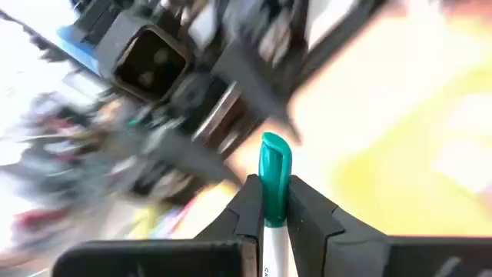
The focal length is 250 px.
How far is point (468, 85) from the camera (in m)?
0.294
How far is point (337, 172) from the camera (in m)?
0.355
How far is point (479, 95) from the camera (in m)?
0.280
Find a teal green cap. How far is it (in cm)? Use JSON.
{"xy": [275, 153], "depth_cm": 9.7}
